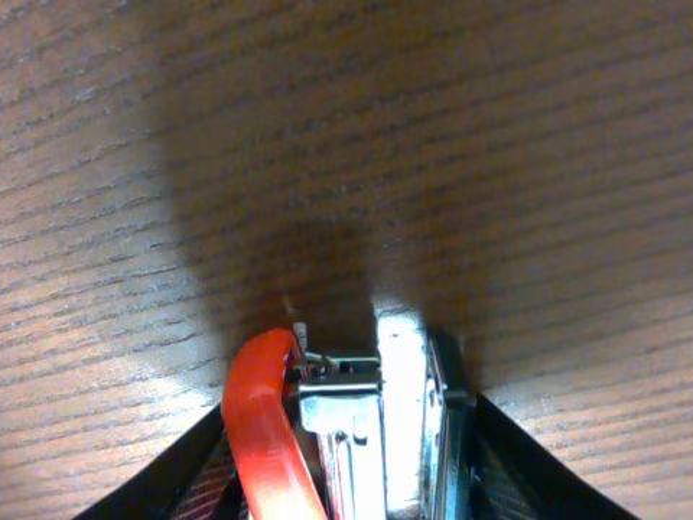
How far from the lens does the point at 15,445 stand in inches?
4.11

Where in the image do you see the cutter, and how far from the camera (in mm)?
(269, 435), 71 mm

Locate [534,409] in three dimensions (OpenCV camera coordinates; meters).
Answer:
(0.039, 0.031, 0.095)

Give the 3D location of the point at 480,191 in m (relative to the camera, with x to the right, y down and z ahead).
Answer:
(0.022, -0.011, 0.075)

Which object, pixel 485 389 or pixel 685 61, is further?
pixel 485 389

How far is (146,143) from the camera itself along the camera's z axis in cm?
7.4

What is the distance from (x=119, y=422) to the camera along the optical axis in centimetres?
10.0

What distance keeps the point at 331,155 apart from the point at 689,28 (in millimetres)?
53

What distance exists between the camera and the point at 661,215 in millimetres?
76

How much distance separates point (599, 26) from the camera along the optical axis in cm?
6.4

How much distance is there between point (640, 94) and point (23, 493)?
150 mm

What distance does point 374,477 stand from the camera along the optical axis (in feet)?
0.29

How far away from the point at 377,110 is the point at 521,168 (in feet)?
0.08

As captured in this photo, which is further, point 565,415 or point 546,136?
point 565,415

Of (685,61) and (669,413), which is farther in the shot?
(669,413)

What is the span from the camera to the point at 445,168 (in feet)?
0.24

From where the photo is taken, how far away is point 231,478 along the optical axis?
0.08 m

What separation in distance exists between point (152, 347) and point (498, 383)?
6.8 centimetres
